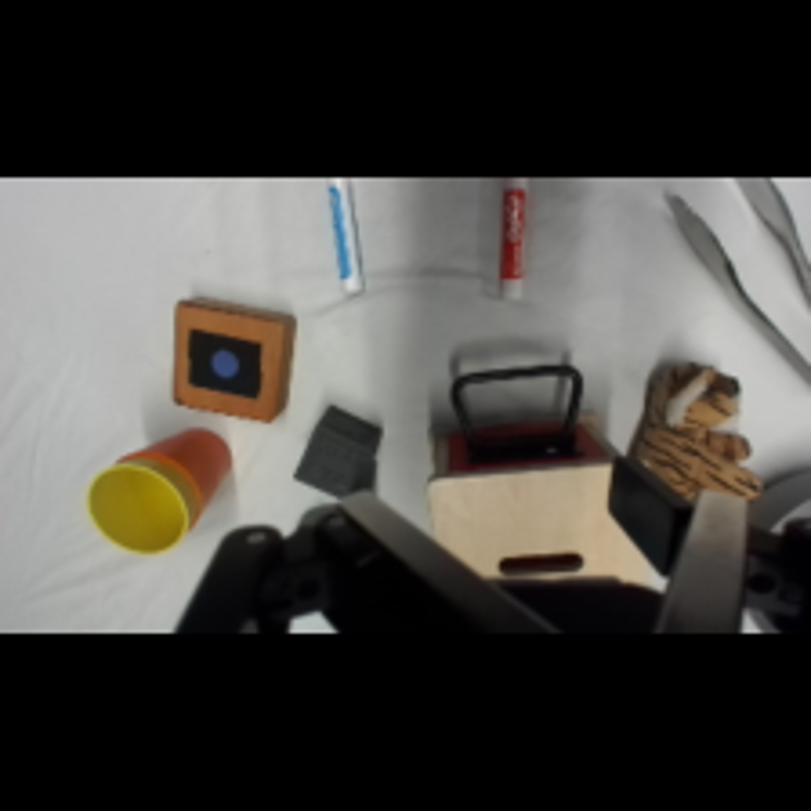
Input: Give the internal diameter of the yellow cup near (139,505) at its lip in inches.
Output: 3.1 in
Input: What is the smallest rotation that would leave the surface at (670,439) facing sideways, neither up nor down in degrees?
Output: 46 deg
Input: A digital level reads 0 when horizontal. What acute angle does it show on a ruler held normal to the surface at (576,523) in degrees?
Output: 89 deg
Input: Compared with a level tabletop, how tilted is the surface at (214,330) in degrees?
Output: 4 deg
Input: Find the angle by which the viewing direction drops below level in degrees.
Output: 73 deg
